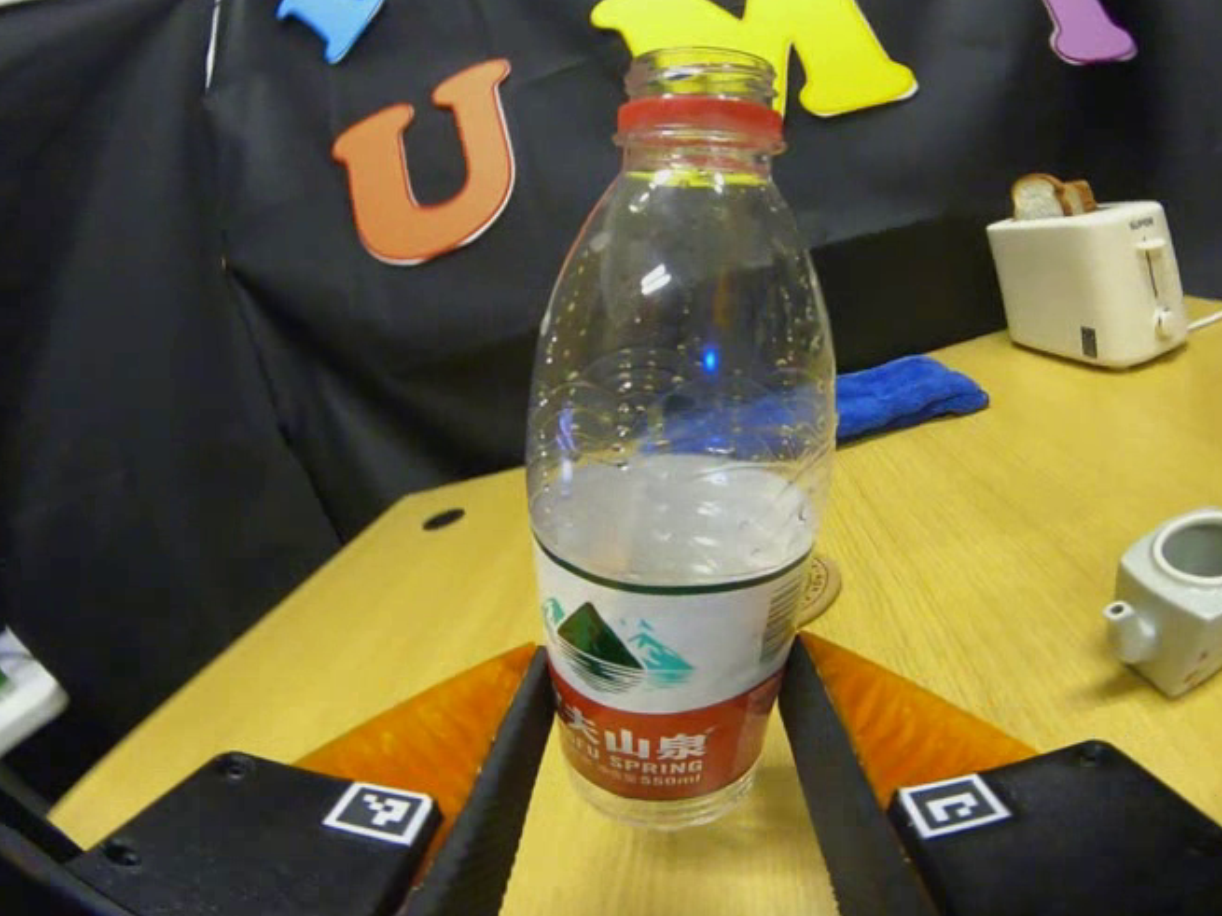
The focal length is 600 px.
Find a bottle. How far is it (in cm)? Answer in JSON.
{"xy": [681, 390], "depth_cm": 9.6}
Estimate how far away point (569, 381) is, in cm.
10.2
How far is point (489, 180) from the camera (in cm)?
67.6
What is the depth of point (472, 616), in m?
0.383
